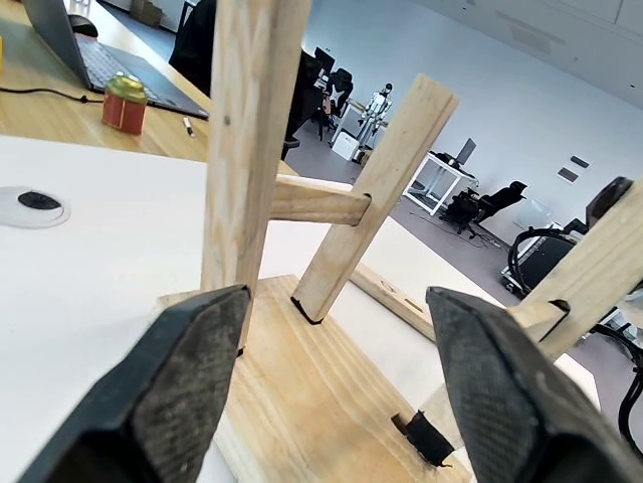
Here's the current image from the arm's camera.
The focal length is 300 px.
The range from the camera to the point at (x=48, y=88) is 0.468 m.
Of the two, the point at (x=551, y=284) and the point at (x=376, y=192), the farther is the point at (x=376, y=192).
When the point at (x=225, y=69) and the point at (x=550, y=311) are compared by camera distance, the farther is the point at (x=550, y=311).
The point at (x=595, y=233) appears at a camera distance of 0.184 m.
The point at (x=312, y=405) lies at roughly 0.217 m from the camera.
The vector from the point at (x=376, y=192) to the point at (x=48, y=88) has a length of 0.571 m.
